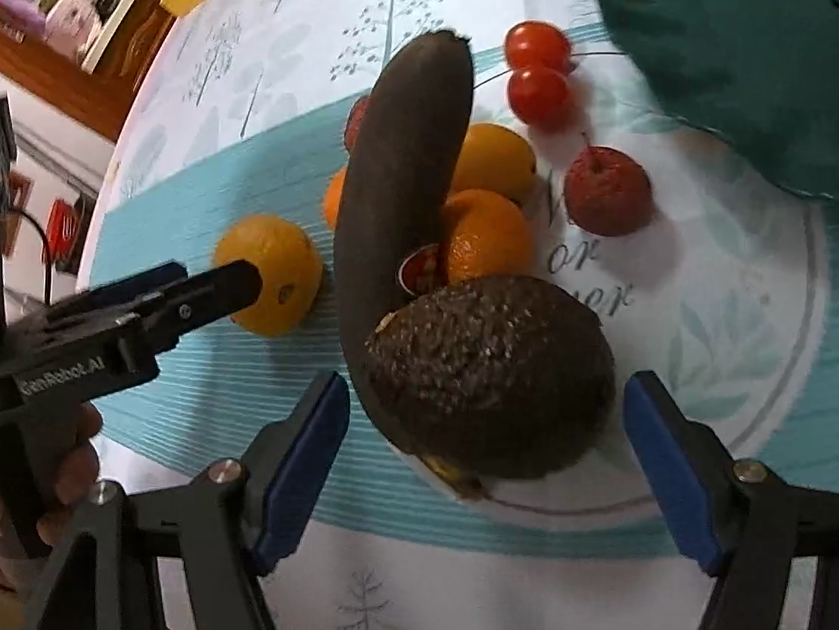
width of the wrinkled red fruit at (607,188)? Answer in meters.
About 0.031 m
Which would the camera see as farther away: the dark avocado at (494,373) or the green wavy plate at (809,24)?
The green wavy plate
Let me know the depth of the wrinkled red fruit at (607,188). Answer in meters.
About 0.148 m
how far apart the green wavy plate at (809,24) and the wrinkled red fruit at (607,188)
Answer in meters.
About 0.133 m
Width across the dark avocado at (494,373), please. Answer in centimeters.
About 6.0 cm
